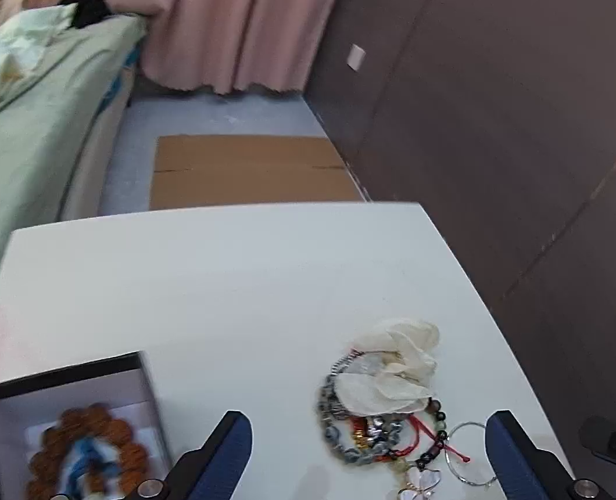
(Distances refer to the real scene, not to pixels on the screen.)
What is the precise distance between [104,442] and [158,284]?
4.84 inches

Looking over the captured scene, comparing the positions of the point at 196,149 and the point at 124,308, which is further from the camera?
the point at 196,149

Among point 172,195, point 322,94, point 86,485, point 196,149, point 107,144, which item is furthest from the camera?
point 322,94

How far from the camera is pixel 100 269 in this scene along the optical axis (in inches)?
9.80

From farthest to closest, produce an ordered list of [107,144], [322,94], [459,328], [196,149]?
[322,94]
[196,149]
[107,144]
[459,328]

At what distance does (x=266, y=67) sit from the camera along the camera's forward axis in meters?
1.464

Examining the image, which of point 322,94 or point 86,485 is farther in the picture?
point 322,94

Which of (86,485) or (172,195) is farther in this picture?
(172,195)

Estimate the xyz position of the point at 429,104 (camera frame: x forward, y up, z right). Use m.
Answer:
(0.860, 0.399, 0.300)

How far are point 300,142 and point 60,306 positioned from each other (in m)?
1.234

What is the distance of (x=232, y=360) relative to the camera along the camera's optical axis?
0.731 feet

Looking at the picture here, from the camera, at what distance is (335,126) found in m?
1.371

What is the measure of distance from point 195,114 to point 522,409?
149.5cm

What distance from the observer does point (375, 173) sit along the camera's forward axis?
111.3 centimetres

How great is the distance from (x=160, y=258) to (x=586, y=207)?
0.625 meters

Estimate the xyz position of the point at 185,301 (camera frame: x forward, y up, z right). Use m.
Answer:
(0.247, -0.034, -0.089)

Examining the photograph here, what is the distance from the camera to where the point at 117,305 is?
231mm

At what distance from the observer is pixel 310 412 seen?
8.18 inches

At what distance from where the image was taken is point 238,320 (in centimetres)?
24.6

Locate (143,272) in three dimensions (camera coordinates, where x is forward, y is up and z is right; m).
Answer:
(0.257, -0.012, -0.128)

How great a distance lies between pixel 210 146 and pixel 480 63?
0.904m

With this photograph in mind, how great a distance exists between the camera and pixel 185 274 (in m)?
0.263

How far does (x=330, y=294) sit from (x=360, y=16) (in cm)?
131.4
